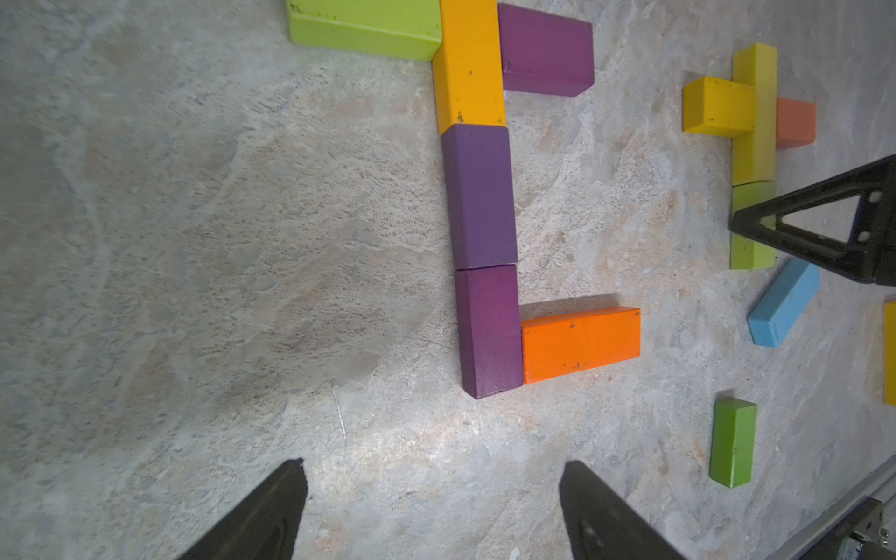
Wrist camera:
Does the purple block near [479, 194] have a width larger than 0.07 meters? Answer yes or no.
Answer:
no
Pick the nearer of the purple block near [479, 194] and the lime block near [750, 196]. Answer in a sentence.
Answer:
Of the purple block near [479, 194] and the lime block near [750, 196], the one in front from the camera's view is the purple block.
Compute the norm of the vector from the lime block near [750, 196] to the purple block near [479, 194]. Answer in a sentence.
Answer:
The real-world distance between the lime block near [750, 196] and the purple block near [479, 194] is approximately 23.1 centimeters.
